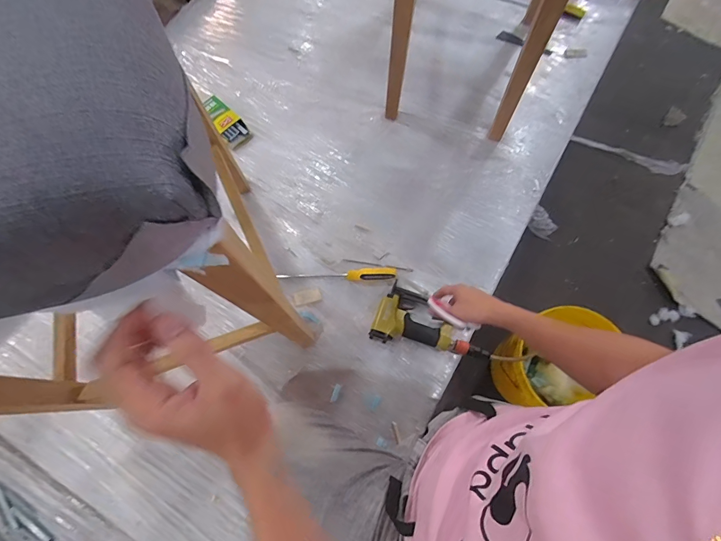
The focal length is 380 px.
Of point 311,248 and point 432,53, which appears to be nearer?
point 311,248

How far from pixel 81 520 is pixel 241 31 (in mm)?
1281

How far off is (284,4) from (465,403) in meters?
1.426

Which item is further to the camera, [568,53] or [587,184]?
[587,184]

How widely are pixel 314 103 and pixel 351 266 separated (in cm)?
48.3

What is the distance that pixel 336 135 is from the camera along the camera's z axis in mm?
998

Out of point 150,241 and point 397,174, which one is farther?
point 397,174

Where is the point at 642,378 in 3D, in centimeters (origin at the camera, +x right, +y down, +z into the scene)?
(19.8, 7.6, 26.6)

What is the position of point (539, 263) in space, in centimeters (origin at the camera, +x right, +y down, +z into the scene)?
(73.5, -3.0, 156.0)

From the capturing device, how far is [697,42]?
6.529 ft

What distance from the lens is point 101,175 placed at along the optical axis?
0.631 ft

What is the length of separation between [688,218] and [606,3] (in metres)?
1.018

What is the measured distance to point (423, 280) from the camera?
34.80 inches

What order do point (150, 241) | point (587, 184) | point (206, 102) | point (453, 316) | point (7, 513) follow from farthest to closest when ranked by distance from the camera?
point (587, 184) → point (206, 102) → point (7, 513) → point (453, 316) → point (150, 241)

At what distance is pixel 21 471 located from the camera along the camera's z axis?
2.496ft

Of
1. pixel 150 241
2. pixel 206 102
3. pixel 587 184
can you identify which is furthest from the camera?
pixel 587 184

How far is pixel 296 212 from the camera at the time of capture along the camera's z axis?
0.937 metres

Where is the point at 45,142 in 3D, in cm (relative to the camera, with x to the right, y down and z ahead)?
(-15.5, -6.3, 18.6)

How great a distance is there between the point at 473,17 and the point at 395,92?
41.9 centimetres

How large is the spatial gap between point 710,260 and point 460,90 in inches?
52.96

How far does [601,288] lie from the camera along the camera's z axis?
152.5 cm

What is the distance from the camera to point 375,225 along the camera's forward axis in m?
0.924

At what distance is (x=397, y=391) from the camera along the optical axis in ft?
2.649
